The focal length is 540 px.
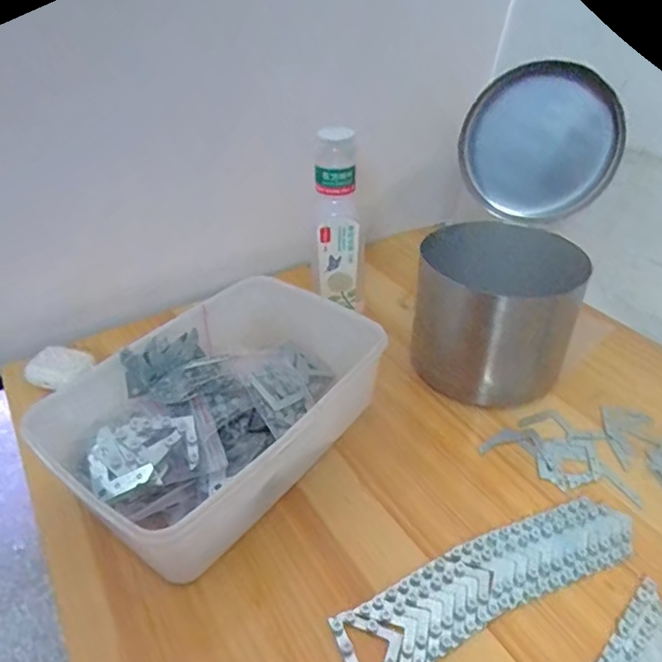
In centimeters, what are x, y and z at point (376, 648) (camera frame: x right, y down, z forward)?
(2.9, 20.2, 34.6)

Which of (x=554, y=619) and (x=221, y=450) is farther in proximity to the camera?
(x=221, y=450)

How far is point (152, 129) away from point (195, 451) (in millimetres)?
230

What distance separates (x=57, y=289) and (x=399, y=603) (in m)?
0.418

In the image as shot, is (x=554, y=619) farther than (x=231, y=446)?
No

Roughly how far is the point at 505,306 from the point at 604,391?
145 millimetres

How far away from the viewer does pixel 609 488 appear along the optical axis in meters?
0.435

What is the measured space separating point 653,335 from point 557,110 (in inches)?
10.42

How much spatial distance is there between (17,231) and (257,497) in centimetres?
26.1

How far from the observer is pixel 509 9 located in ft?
2.040

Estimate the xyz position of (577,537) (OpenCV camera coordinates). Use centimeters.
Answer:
(18.3, 15.3, 40.2)

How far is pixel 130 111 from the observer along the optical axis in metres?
0.285

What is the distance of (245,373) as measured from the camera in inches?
18.29

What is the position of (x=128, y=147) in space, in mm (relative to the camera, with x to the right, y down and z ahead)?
(-127, -115, 341)

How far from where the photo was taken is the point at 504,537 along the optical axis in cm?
40.2

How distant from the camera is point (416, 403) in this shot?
51.1 centimetres

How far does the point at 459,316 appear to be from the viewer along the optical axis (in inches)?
19.80

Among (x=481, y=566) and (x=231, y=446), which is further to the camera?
(x=231, y=446)

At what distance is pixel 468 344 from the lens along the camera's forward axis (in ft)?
1.692

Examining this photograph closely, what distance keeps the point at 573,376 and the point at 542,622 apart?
24.3 cm

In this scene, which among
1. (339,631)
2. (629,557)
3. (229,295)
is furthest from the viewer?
(229,295)

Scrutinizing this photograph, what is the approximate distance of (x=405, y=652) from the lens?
34.1cm

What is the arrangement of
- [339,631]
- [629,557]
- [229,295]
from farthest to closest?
[229,295], [629,557], [339,631]
